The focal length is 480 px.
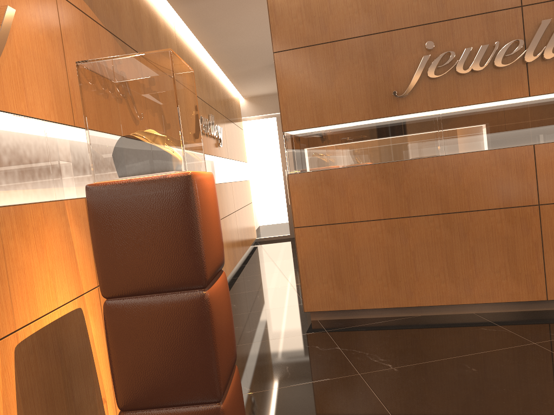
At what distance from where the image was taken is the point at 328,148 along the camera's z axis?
4.47 meters

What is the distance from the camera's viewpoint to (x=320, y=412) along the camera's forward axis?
289 centimetres

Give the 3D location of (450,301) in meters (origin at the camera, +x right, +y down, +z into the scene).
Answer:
(1.57, 0.85, 4.32)

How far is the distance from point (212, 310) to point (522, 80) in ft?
11.3

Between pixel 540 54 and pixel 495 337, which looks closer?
pixel 495 337

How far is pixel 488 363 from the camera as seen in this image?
10.7 feet

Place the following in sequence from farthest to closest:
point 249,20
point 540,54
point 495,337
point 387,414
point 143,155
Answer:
point 249,20
point 540,54
point 495,337
point 387,414
point 143,155

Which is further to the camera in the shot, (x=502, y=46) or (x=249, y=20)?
(x=249, y=20)

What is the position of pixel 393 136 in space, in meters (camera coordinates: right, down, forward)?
(1.05, -0.64, 4.32)

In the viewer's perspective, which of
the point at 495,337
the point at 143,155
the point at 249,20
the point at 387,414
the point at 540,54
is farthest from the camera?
the point at 249,20

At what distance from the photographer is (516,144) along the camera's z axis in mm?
4086

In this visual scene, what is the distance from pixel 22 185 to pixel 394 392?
7.96 ft

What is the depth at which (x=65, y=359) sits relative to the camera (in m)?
2.31

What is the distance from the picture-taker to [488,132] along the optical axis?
4.13 meters

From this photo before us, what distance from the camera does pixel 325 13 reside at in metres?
4.36

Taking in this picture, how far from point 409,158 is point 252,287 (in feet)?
10.0

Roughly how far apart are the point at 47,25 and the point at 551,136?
12.6 feet

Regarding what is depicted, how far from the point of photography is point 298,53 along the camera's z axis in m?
4.45

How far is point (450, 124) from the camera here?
4198 millimetres

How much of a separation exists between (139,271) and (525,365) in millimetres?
2638

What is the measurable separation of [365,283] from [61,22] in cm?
324

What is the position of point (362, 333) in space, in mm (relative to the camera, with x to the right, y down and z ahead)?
(743, 1095, 4158)
